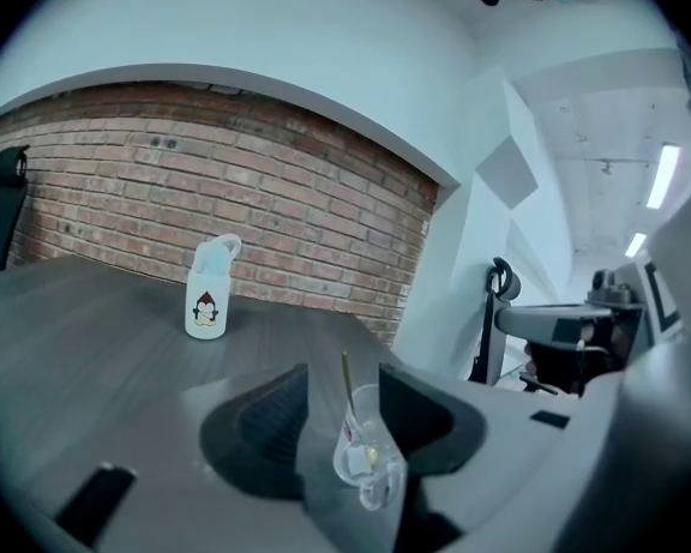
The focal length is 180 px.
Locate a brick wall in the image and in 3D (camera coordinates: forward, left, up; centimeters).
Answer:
(266, 174), at (51.1, 25.2, 32.6)

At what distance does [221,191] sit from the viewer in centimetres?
47.1

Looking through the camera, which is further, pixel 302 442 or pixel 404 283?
pixel 404 283

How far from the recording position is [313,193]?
578 millimetres

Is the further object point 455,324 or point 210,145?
point 455,324

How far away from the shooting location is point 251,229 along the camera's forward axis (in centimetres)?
53.1

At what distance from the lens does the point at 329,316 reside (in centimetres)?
63.1

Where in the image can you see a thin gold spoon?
(348,388)

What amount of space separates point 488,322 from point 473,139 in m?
0.760

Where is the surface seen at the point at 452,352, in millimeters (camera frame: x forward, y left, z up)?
(723, -492, -348)

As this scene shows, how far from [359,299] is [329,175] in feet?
1.574

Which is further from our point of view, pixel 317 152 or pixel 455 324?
pixel 455 324

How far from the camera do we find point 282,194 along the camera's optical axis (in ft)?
1.782

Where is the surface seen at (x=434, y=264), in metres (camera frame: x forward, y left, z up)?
(0.717, -0.377, 0.051)

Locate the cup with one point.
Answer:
[364,452]

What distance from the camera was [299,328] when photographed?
0.477 metres

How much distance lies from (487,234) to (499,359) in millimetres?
568

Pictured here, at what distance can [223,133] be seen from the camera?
1.398 ft

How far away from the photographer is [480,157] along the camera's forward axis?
551 mm

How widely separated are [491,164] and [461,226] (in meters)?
0.305
